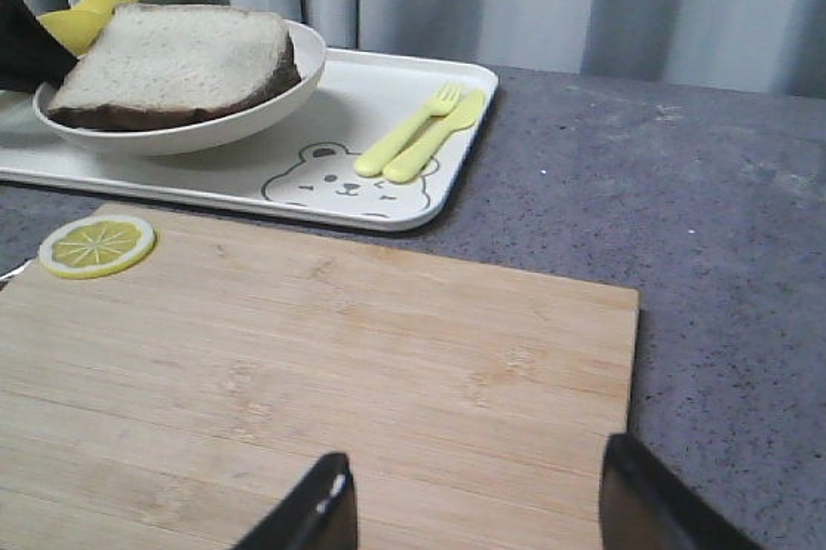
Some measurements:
- To reach where the wooden cutting board at pixel column 175, row 386 sits, must the tray at pixel column 288, row 171 move closer to the camera or farther from the camera?
- closer
- are your jaws left of the tray at pixel column 288, row 171? Reply YES or NO.
- NO
- Should the robot shift its gripper right or left to close the space between the gripper and the wooden cutting board at pixel column 175, row 386?
- left
- Which direction must the plate at pixel column 218, row 131 be moved, horizontally, to be centred in the photograph?
- right
